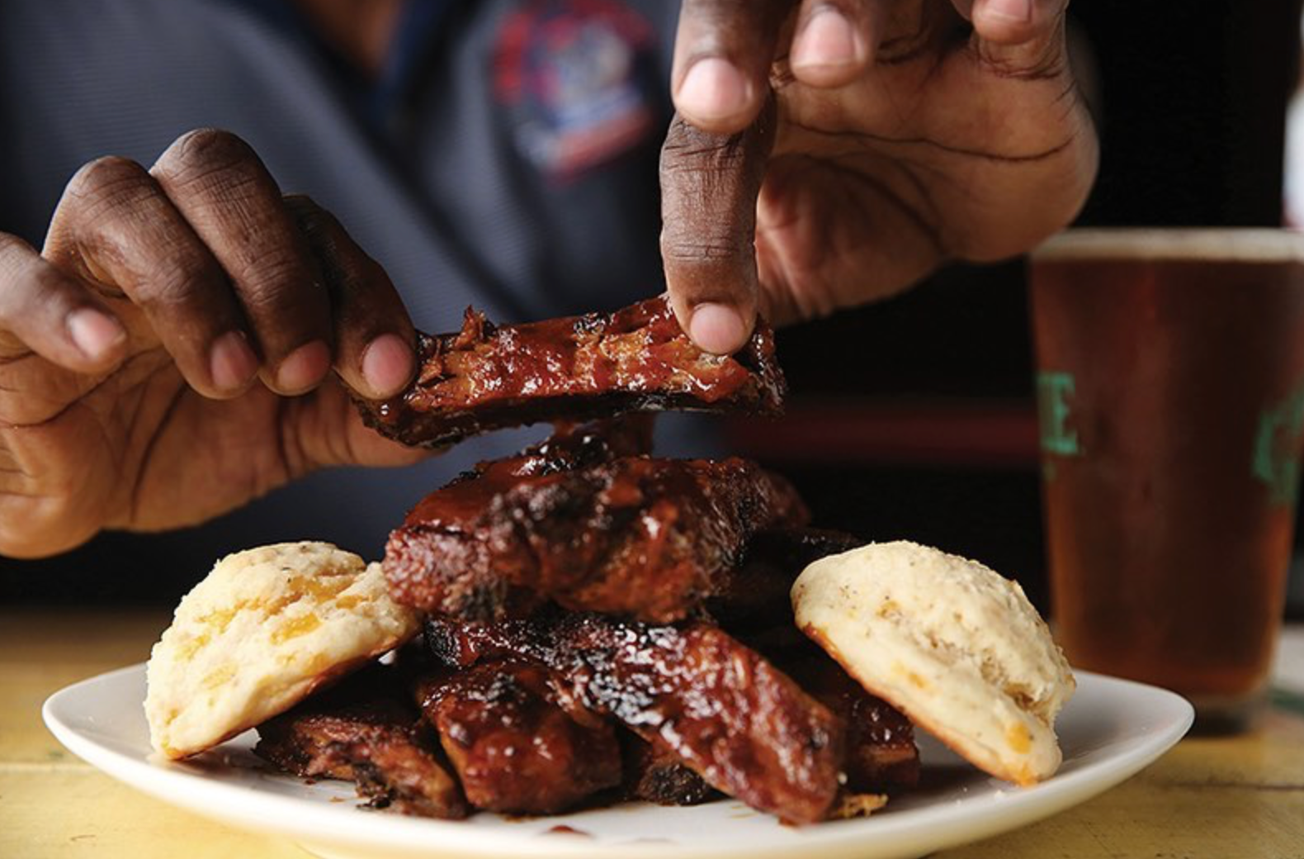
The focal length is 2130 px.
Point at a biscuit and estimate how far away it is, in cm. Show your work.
Location: (943, 649)
Endpoints: (818, 560), (1058, 743)
Size in the image = √((1058 - 818)² + (743 - 560)²) = 302 px
True size ≈ 6.3 cm
Distance from the camera = focal length · true size / size in the image = 2130 · 6.3 / 302 = 44.4 cm
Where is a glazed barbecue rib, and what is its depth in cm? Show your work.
Location: (573, 375)
Endpoints: (357, 402), (772, 359)
Size in the image = √((772 - 357)² + (402 - 359)²) = 417 px
True size ≈ 9.8 cm
Distance from the camera = focal length · true size / size in the image = 2130 · 9.8 / 417 = 50.1 cm
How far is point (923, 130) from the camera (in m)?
0.621
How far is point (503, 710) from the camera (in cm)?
44.8
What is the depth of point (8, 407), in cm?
59.3
